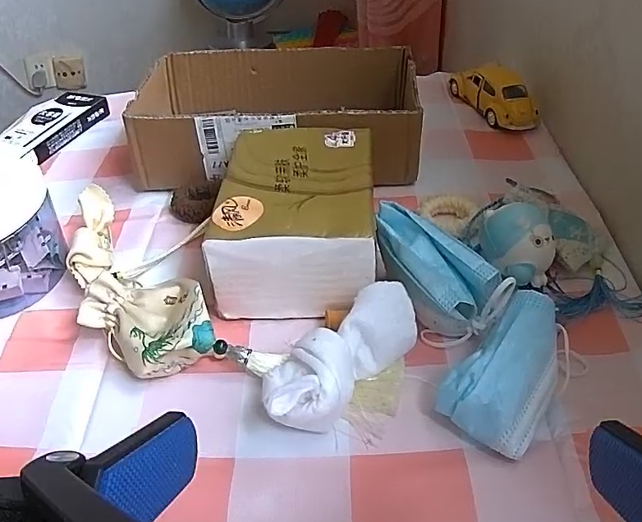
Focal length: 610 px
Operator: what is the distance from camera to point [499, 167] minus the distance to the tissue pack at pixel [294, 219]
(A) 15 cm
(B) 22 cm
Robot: A
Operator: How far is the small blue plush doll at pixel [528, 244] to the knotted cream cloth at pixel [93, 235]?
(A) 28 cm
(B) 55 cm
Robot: A
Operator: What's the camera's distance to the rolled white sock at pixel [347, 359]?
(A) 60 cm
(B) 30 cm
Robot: B
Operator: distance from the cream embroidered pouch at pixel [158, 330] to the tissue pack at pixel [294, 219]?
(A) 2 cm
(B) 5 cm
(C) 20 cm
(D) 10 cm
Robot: D
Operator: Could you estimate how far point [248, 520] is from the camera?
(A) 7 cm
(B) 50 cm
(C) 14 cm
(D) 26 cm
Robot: D
